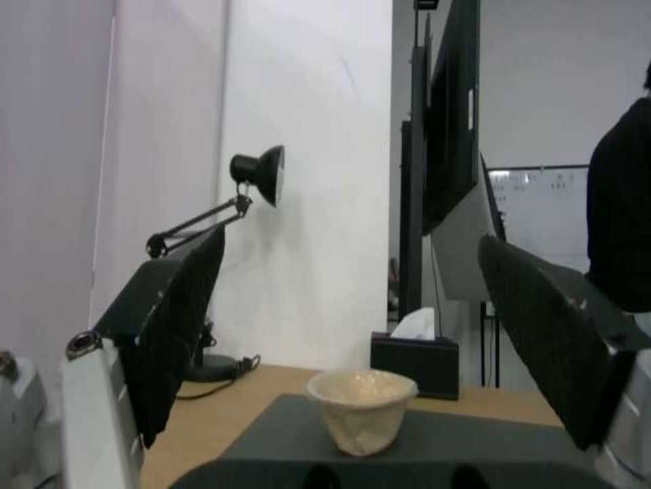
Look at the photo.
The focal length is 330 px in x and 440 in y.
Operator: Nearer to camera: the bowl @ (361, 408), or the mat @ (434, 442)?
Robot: the bowl
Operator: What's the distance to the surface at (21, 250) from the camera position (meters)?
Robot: 0.815 meters
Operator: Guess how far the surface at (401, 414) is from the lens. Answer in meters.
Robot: 0.475 meters
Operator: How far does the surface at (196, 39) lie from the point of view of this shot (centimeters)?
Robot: 103.3 centimeters
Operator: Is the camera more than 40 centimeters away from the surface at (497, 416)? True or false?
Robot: true
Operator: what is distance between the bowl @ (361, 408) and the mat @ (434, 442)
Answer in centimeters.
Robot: 17.1 centimeters
